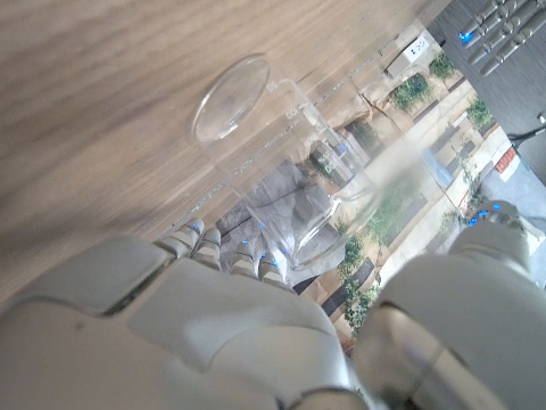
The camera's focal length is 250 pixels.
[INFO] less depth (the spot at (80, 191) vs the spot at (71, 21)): The spot at (71, 21).
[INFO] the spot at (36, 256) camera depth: 12.3 cm.
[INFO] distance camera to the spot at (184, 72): 10.5 cm.
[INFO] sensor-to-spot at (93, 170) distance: 10.7 cm.
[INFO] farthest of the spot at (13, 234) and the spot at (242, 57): The spot at (242, 57).
